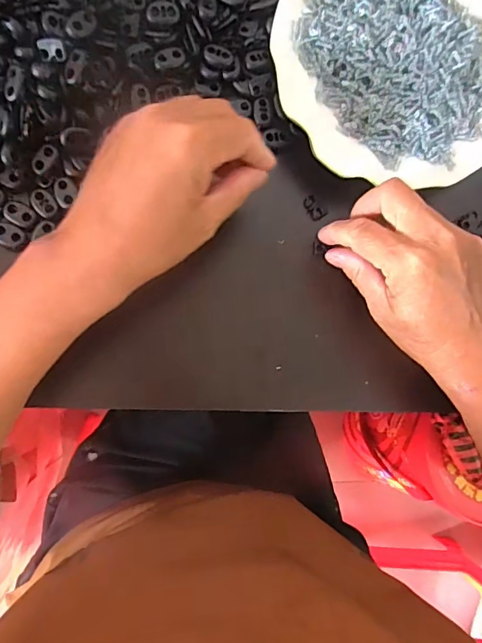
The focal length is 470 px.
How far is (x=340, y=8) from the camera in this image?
0.36m

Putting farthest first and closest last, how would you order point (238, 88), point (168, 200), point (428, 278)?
point (238, 88) → point (428, 278) → point (168, 200)

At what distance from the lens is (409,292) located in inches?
11.44

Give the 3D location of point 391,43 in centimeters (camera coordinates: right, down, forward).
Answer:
(10.6, -19.5, 35.7)

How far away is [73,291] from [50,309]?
0.049ft

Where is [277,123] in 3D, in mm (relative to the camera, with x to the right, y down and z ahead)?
(26, -140, 352)

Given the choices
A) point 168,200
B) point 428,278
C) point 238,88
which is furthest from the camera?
point 238,88

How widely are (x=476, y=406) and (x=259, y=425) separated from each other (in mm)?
222

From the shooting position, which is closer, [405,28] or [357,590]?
[357,590]

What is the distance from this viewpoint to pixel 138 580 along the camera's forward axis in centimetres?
28.2

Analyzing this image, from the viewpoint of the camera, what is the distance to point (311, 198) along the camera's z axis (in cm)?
35.3

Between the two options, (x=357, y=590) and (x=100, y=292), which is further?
(x=357, y=590)

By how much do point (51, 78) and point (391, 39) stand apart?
0.24 m

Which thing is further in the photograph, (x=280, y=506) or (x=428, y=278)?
(x=280, y=506)

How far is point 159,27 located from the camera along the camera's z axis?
1.069ft

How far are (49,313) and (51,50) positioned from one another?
0.18 metres

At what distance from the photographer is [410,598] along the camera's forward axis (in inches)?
12.32

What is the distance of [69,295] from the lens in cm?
23.6

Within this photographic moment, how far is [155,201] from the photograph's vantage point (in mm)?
241

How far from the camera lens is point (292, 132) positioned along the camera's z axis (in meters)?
0.35

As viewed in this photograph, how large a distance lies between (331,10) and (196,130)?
0.19 metres

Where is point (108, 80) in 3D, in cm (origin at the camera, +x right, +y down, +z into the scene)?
(-8.7, -15.4, 31.7)

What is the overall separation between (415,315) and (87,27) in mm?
270
